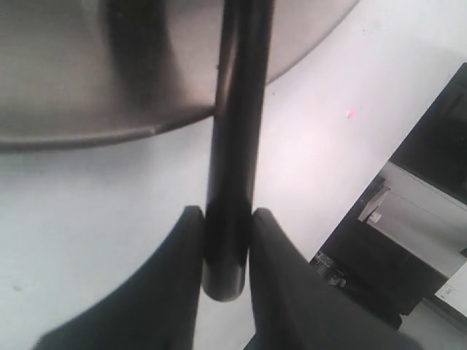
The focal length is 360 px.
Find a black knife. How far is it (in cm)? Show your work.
Pixel: (235, 146)
Edges: (211, 147), (256, 152)
Span in pixels = sqrt((256 - 211)^2 + (152 - 147)^2) = 45 px
Physical span ≈ 1.4 cm
Depth = focal length * physical span / span in pixels = 360 * 1.4 / 45 = 11.2 cm
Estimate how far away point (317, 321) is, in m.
0.064
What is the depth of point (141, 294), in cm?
7.2
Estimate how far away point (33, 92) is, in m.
0.085
